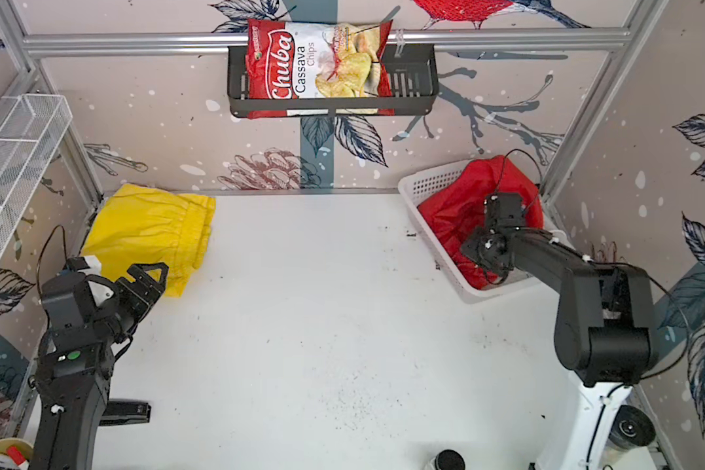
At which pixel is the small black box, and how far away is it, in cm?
(138, 412), 84.1 cm
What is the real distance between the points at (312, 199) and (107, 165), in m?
0.541
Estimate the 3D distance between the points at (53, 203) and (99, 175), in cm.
15.4
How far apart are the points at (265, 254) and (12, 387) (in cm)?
57.0
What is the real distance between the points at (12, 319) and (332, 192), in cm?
79.4
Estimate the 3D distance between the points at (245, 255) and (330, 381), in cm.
34.7
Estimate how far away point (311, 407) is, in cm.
88.0
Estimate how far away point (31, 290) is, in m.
1.008
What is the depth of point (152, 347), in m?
0.960
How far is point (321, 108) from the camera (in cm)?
92.9
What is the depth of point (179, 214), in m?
1.128
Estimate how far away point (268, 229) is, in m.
1.160
